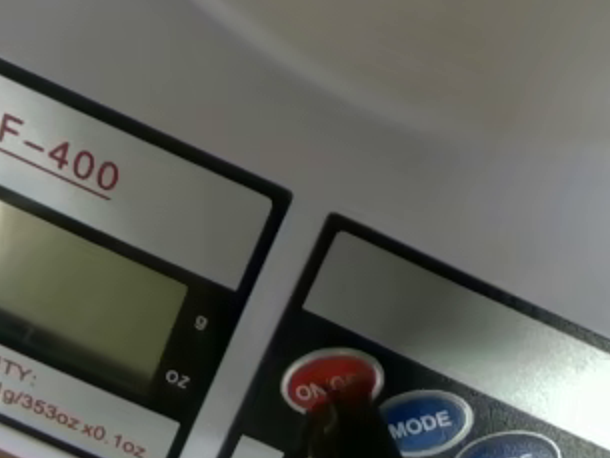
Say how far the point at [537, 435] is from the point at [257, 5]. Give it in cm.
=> 7.1 centimetres
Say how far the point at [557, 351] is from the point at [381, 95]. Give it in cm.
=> 4.4 centimetres
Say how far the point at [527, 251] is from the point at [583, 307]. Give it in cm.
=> 1.1 centimetres
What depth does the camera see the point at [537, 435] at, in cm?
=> 9.3 centimetres
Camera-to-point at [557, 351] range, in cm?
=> 8.9 centimetres
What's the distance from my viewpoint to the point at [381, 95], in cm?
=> 7.6 centimetres
